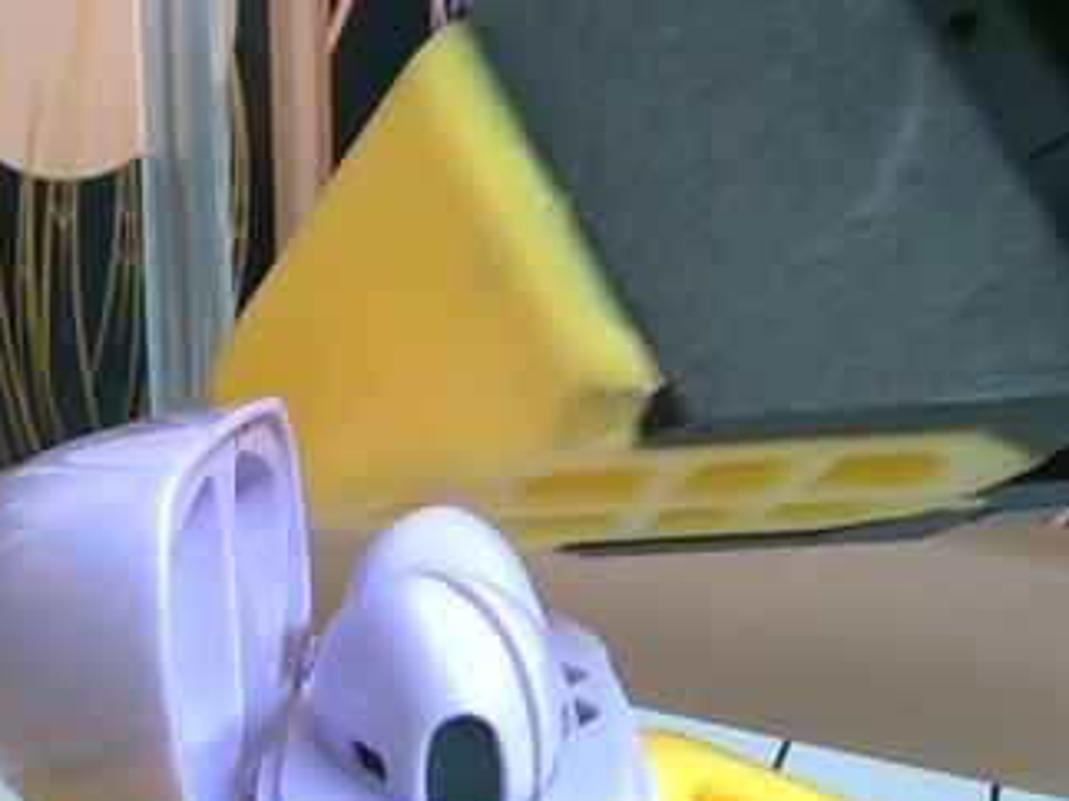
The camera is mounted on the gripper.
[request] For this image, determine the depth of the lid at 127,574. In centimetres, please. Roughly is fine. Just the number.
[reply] 7
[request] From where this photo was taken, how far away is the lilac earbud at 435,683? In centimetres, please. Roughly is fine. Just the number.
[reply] 6
